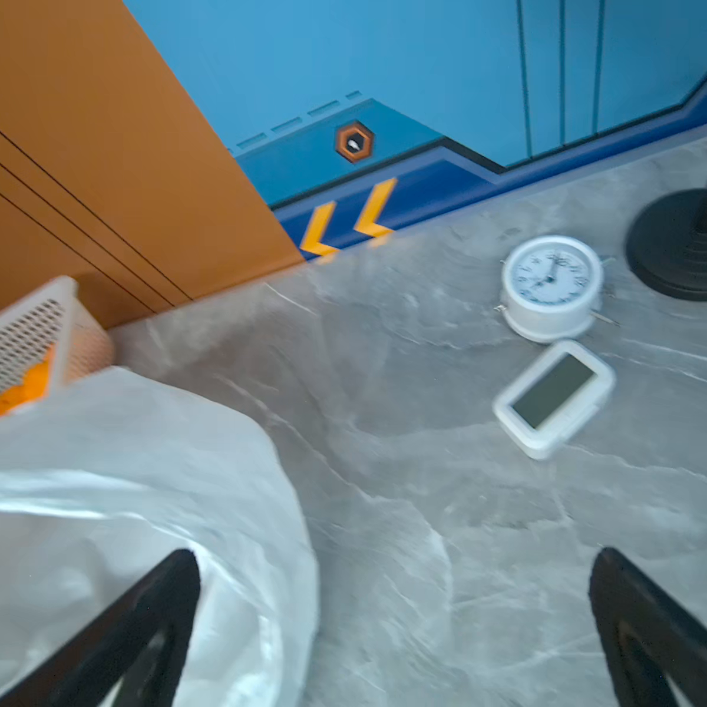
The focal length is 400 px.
Q: Moving forward 10 cm along where it's aimed, does the hand stay short of the small white digital display near (x=554, y=398)?
1. Yes 2. No
A: 1. Yes
Q: Must the end effector translate rightward to align with the small white digital display near (x=554, y=398)?
1. No 2. Yes
A: 2. Yes
Q: From the wrist camera view, is the round white clock near (x=551, y=281) on the gripper's left side?
1. Yes 2. No
A: 2. No
Q: Is the round white clock near (x=551, y=281) still farther away than 50 cm along the line the tool tip is pointing?
1. No 2. Yes
A: 1. No
